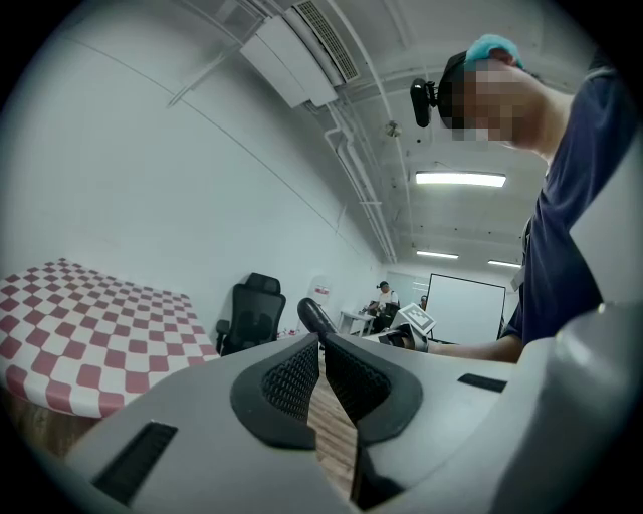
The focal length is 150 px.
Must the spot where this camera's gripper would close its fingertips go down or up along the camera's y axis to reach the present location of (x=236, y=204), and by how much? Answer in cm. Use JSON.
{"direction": "up", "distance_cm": 51.9}

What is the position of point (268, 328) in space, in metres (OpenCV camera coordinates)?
(-0.481, 0.656, 1.269)

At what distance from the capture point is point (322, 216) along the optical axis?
7.077ft

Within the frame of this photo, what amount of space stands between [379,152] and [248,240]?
2.57m

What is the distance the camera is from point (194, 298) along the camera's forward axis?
98.0 centimetres

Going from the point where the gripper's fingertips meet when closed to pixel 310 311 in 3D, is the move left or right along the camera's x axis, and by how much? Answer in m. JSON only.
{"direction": "left", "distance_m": 0.026}

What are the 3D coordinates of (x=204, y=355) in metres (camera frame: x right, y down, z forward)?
(-0.450, 0.381, 0.435)

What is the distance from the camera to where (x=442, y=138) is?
149.5 centimetres

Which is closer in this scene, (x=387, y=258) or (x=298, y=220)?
(x=298, y=220)

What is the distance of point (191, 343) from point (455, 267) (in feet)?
19.01

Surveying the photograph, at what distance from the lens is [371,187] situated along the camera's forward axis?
2018mm

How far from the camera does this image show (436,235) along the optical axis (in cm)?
383.0

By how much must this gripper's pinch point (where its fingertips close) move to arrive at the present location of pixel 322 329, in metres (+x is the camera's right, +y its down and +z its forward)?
(-0.007, 0.066, 0.125)

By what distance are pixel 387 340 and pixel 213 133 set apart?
5.478 feet

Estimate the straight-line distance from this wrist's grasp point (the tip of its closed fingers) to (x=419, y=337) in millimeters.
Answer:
195

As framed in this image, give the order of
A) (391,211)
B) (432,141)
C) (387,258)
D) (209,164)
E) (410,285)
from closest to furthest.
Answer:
(209,164)
(432,141)
(391,211)
(410,285)
(387,258)

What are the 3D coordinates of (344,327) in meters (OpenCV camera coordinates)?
(0.505, 1.581, 3.184)

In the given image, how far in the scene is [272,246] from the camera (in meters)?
1.56

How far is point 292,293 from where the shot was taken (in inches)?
73.90

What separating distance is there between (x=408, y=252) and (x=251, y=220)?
4.91 m

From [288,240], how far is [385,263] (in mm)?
4179

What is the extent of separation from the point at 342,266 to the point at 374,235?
185.0cm

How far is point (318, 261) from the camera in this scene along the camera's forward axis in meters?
2.24

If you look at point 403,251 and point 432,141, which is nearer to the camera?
point 432,141

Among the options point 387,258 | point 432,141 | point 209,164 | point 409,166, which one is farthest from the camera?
point 387,258

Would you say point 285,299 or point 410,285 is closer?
point 285,299

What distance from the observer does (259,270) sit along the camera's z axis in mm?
1462
